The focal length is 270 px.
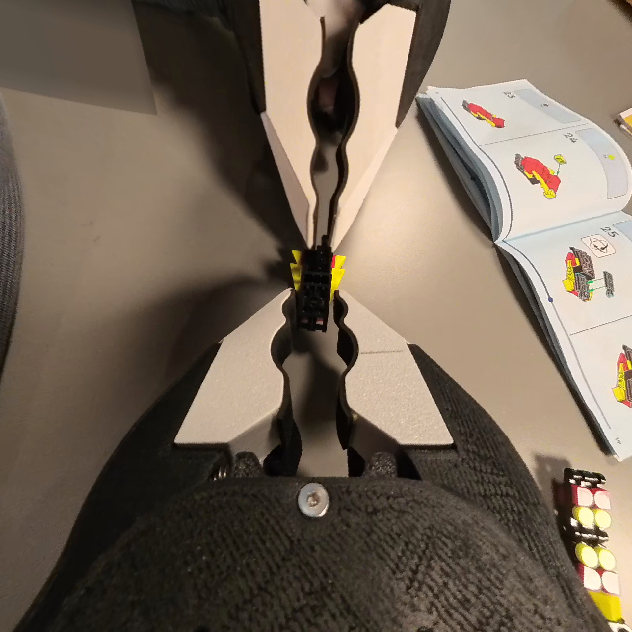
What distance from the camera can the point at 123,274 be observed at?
0.15 metres

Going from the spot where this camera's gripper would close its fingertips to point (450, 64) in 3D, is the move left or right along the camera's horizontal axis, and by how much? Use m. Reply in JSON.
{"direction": "right", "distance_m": 0.113}

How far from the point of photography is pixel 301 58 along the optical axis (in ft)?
0.36

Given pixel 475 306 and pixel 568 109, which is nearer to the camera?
pixel 475 306

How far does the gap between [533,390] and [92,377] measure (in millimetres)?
237

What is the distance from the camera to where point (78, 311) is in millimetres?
145

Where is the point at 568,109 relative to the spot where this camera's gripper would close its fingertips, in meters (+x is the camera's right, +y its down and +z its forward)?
(0.206, -0.155, 0.063)

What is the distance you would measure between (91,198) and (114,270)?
0.05 meters

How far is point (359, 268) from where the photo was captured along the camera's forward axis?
16.4 centimetres

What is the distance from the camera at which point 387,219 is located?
0.575 ft

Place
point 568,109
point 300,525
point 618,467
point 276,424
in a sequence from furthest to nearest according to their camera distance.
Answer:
point 568,109
point 618,467
point 276,424
point 300,525

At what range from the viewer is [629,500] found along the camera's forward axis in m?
0.13

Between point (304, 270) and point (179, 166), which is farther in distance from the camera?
point (179, 166)

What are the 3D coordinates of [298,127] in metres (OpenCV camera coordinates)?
(-0.008, -0.085, 0.120)

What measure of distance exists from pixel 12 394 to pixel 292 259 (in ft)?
0.52

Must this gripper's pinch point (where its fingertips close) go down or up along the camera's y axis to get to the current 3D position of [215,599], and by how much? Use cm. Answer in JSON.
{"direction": "down", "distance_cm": 5.6}

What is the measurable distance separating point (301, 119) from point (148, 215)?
111 millimetres

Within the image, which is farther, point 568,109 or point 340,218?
point 568,109

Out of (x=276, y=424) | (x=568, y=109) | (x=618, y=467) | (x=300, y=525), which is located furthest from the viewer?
(x=568, y=109)

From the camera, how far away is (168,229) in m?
0.16

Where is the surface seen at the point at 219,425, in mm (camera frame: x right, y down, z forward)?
(-25, 28, 68)

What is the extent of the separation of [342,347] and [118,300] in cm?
13.0

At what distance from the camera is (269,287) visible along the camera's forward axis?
0.514 ft

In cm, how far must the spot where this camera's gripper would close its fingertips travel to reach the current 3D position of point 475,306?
9.8

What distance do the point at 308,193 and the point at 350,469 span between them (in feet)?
0.45

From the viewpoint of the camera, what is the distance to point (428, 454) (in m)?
0.06

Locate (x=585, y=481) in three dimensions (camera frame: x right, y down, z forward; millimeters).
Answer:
(130, 80, 127)
